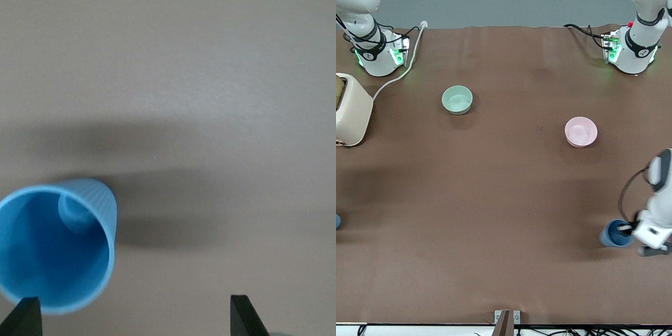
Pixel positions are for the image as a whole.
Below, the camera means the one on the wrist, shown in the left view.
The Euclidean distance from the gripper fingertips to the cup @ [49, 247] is 0.136 metres.
